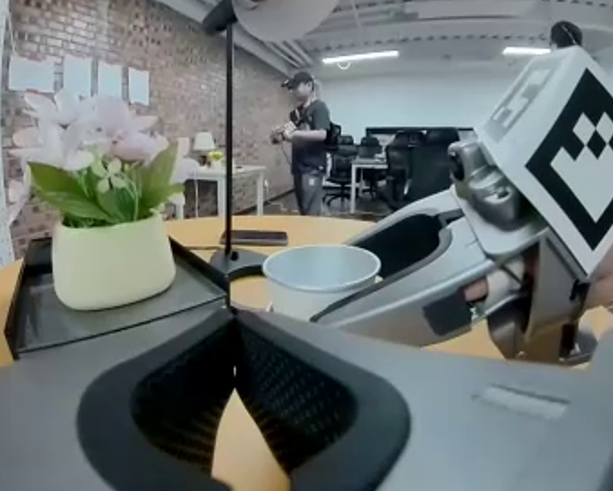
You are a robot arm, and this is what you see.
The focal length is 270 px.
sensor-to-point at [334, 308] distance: 0.15 metres
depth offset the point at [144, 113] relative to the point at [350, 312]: 1.57 metres
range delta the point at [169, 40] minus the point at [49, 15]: 0.99 metres
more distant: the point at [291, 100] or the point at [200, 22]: the point at [291, 100]
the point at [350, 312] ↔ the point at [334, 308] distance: 0.01 metres
